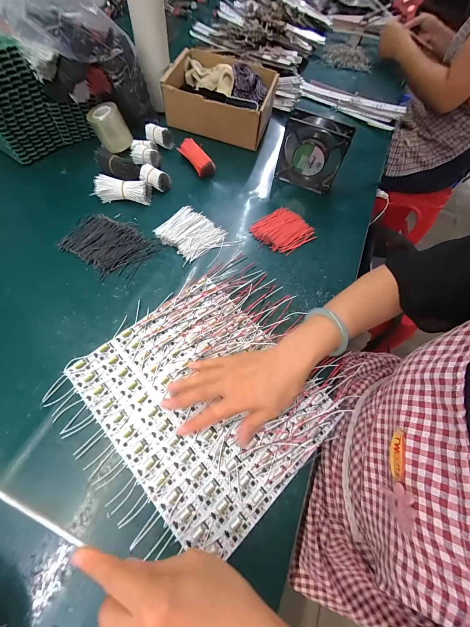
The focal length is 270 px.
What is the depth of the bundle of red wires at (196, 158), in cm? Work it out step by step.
Edges: (183, 140), (212, 176)
Physical span ≈ 9.4 cm
Apparent span = √((212 − 183)² + (176 − 140)²) = 46 px
Distance = focal length × physical span ÷ apparent span = 270 × 9.4 ÷ 46 = 55.2 cm
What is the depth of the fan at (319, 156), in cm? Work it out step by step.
Edges: (323, 117), (300, 187)
Physical span ≈ 14.3 cm
Apparent span = √((323 − 300)² + (187 − 117)²) = 74 px
Distance = focal length × physical span ÷ apparent span = 270 × 14.3 ÷ 74 = 52.2 cm
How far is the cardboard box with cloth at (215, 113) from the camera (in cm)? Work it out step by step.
Edges: (160, 81), (271, 113)
Physical span ≈ 26.1 cm
Apparent span = √((271 − 160)² + (113 − 81)²) = 116 px
Distance = focal length × physical span ÷ apparent span = 270 × 26.1 ÷ 116 = 60.8 cm
